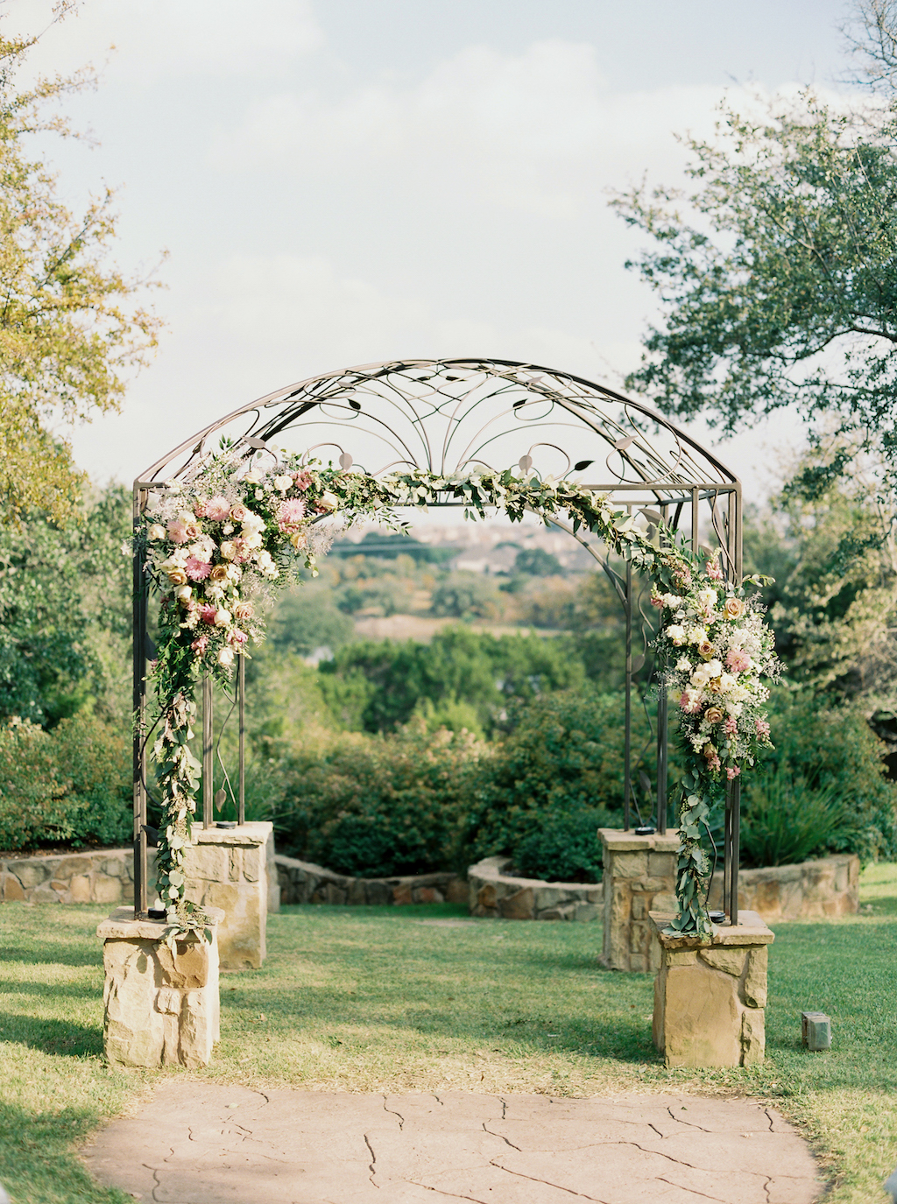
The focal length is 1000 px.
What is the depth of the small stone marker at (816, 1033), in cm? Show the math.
Edges: (816, 1011), (816, 1050)
Real span parallel to the image plane: about 17.3 cm
Span in the image = 1050 - 1011 = 39 px
Distance from the camera = focal length * real span / span in the image = 1000 * 17.3 / 39 = 443.6 cm
